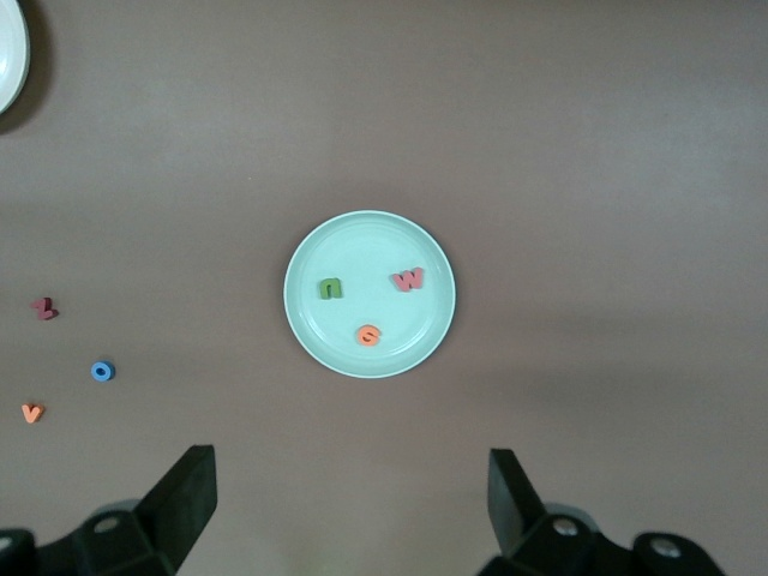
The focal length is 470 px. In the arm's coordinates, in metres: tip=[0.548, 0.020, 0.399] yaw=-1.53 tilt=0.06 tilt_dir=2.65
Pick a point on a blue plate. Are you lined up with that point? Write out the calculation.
Blue plate: pixel (369, 293)
Going straight down, the gripper lands at: (384, 285)
Gap right in the image ≈ -0.018 m
Gap up in the image ≈ -0.009 m
Image right, in the arm's axes = (cos(yaw), sin(yaw)) = (cos(-1.53), sin(-1.53)) = (0.041, -0.999)
Image up, in the arm's axes = (-sin(yaw), cos(yaw)) = (0.999, 0.041)
Move = gap right × image right + gap up × image up = -0.018 × (0.041, -0.999) + (-0.009) × (0.999, 0.041) = (-0.010, 0.018) m
New position = tip + move = (0.548, 0.020) + (-0.010, 0.018) = (0.538, 0.038) m
Length of the move = √((-0.010)² + 0.018²) = 0.021 m
Lined up (within 0.02 m)? 0.021 ≥ 0.02, so no
